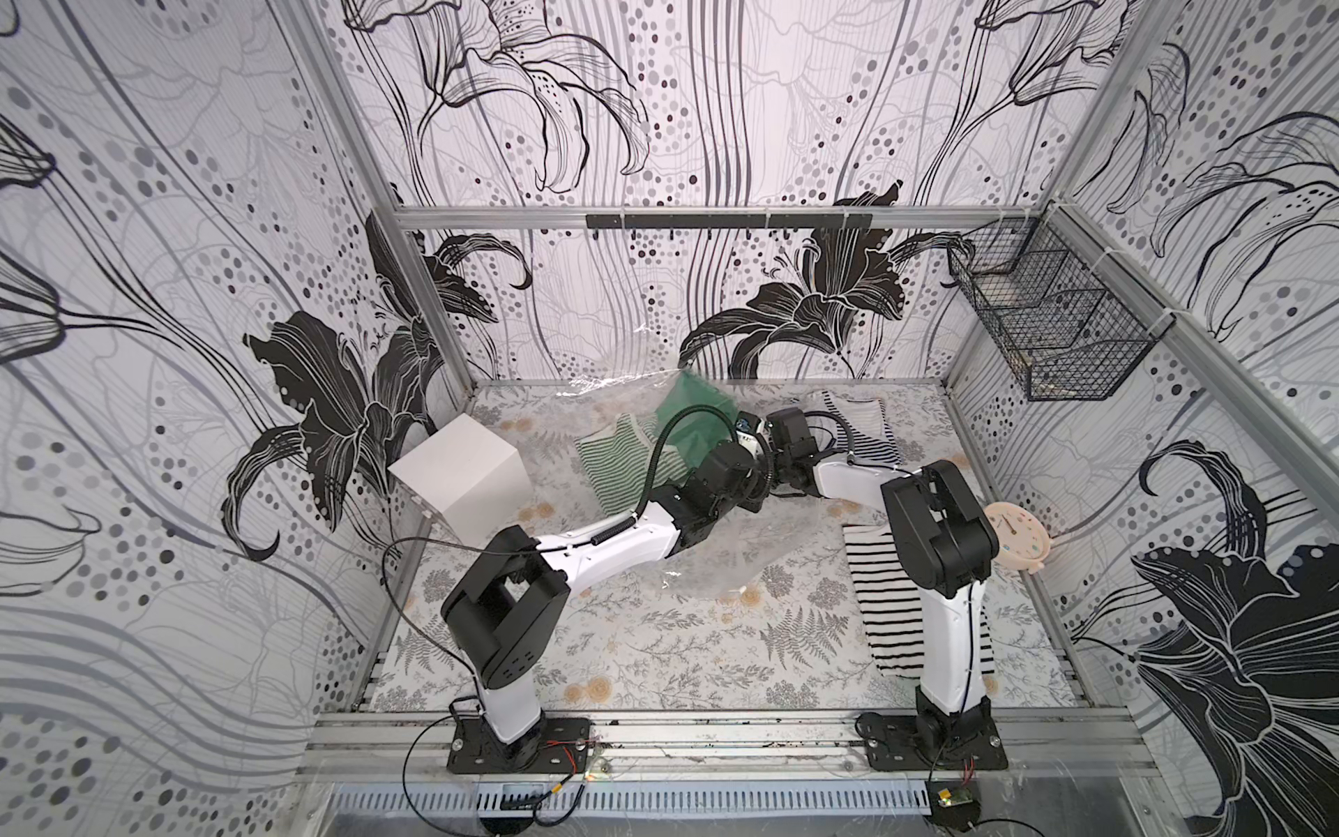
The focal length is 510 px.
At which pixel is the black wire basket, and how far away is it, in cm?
(1065, 305), 91.0 cm
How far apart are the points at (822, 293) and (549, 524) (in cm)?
74.4
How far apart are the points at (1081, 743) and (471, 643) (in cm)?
87.5
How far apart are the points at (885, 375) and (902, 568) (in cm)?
76.5
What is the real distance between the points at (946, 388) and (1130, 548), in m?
0.551
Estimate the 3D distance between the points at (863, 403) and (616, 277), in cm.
62.5
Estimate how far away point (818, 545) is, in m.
0.961
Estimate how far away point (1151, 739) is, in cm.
74.1
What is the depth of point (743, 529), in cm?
98.7
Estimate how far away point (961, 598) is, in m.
0.579
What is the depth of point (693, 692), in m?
0.801
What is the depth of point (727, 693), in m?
0.800
